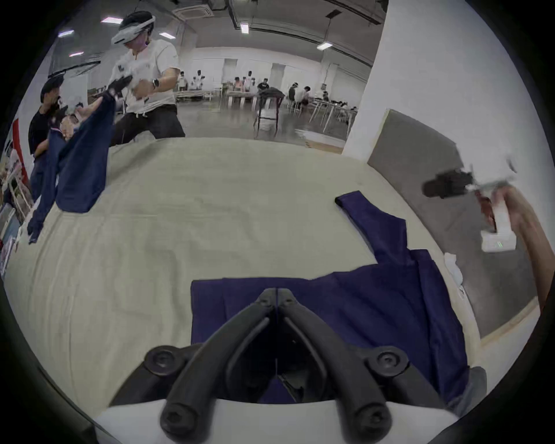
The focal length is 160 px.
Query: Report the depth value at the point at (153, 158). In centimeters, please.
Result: 46.4
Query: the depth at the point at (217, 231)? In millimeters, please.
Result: 307
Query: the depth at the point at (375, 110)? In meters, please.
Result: 0.864
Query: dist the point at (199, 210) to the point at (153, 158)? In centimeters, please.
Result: 37.8
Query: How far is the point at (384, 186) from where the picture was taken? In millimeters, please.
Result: 679
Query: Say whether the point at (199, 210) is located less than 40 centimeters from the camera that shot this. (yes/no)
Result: yes
